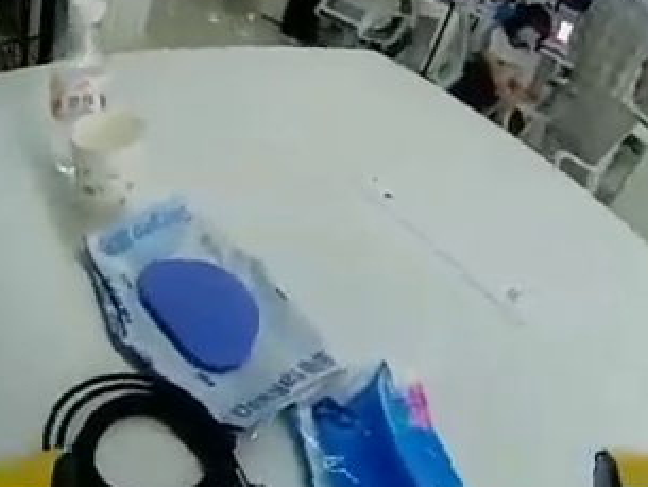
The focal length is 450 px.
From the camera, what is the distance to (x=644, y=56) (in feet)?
5.996

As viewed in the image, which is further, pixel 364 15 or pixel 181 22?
pixel 181 22

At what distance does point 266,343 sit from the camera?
32.2 centimetres

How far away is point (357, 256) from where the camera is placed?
0.450m

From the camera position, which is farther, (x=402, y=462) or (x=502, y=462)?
(x=502, y=462)

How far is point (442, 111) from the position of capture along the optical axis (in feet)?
2.994

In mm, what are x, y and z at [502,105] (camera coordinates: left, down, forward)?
(-946, -748, 2189)

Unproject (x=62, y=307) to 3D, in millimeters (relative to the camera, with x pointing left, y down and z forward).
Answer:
(197, 46, 295)

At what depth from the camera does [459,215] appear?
22.88 inches

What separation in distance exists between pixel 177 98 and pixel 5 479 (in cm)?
60.6

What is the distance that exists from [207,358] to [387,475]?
0.143m

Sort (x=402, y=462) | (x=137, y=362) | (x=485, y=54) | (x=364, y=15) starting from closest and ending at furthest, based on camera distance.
1. (x=402, y=462)
2. (x=137, y=362)
3. (x=485, y=54)
4. (x=364, y=15)

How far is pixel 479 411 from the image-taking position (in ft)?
1.112

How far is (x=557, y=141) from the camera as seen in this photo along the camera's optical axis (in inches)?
86.81

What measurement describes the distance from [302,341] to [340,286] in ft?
0.300

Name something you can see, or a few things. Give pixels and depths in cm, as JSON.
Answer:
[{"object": "tissue pack", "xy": [387, 466], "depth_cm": 25.1}, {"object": "coil", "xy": [154, 458], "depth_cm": 23.7}]

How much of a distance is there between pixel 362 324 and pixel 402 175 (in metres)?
0.298

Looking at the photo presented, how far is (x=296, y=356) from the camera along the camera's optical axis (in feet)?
1.041
